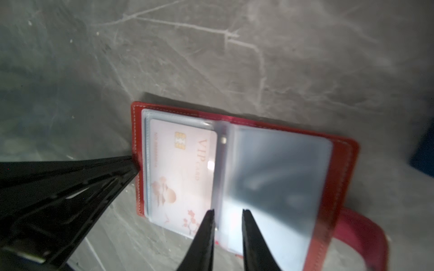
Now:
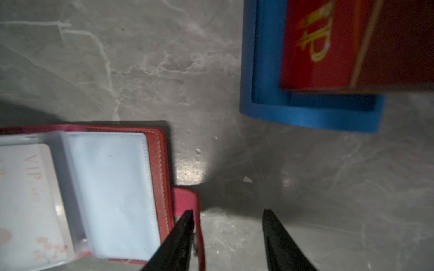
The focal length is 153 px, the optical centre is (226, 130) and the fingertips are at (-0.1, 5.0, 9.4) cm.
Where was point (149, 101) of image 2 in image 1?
[296, 125]
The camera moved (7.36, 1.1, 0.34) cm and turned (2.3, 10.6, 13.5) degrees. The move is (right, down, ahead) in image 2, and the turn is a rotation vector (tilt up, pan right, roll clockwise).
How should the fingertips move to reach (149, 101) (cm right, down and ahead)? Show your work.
Same point in image 1: (296, 125)
Lens distortion: small
Without the rotation = (296, 125) rotated by (-2.3, -10.6, -13.5) degrees = (262, 119)
Disparity in x = 262 - 149 = 113 px
Pixels from centre = 262 - 226 = 36 px
Depth = (focal length × move right - pixels from centre × move ahead) / disparity = (153 × 7.36 - 36 × 0.34) / 113 = (1126.08 - 12.24) / 113 = 1113.84 / 113 = 9.9 cm
Right of the camera = (x - centre x) × depth / focal length = (149 - 226) × 9.9 / 153 = -5.0 cm
Down from the camera = (y - centre y) × depth / focal length = (101 - 130) × 9.9 / 153 = -1.9 cm
Offset = (right, down, depth) - fingertips = (-5.0, -1.9, 9.9) - (-0.1, 5.0, 9.4) = (-4.9, -6.9, 0.5) cm
Is that point where the fingertips would close? no
